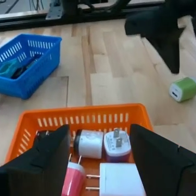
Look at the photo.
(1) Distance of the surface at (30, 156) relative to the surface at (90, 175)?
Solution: 153 mm
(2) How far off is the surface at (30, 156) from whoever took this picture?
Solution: 63 mm
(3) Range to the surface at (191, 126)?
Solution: 257 mm
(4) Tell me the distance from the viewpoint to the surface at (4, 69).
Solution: 344 mm
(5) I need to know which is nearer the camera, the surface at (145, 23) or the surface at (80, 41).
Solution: The surface at (145, 23)
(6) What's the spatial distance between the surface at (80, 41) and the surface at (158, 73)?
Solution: 223 mm
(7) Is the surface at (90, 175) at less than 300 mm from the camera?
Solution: Yes
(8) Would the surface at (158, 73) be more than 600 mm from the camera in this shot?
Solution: No
